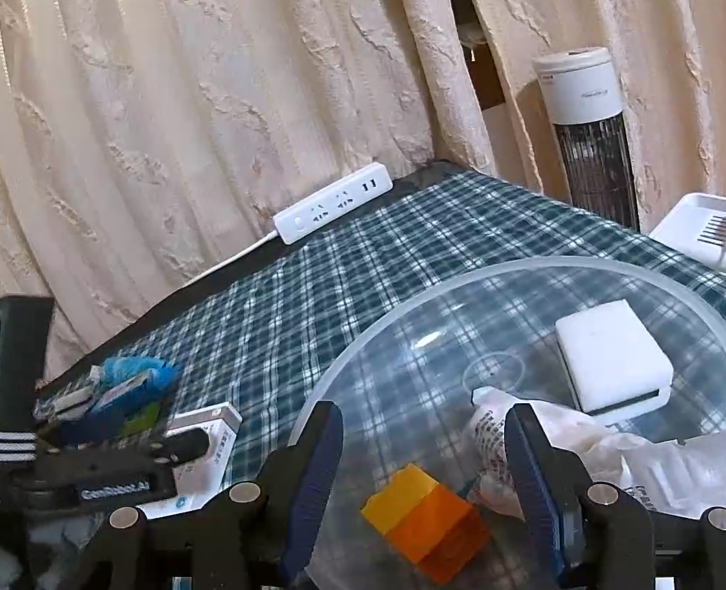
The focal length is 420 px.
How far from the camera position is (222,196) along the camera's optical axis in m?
0.613

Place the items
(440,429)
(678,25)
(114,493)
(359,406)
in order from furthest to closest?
(678,25) > (359,406) > (440,429) > (114,493)

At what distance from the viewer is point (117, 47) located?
1.511ft

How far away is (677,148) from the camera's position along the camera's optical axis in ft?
2.099

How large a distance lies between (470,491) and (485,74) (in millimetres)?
606

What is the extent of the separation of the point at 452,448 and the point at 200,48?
596 mm

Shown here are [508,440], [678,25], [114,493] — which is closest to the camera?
[508,440]

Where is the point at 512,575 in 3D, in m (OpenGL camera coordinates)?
(0.056, -0.114, -0.135)

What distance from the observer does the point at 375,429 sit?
0.794ft

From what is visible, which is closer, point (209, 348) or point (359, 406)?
point (359, 406)

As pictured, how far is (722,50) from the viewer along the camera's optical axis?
51.6 cm

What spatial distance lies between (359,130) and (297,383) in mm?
422

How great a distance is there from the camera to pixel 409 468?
168 mm

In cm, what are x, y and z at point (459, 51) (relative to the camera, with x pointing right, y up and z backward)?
(12.3, 33.9, -50.7)

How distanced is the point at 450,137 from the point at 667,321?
0.474m

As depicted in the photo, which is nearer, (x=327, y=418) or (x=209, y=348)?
(x=327, y=418)

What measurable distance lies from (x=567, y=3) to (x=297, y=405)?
2.212 ft

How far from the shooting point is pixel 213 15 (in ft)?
1.581

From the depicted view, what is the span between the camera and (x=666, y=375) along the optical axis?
0.148 m

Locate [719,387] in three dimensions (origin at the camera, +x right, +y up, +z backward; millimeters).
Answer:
(163, -43, -140)

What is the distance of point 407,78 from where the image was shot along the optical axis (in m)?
0.572

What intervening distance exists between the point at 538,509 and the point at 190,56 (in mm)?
645

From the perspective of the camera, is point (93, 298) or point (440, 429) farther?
point (93, 298)
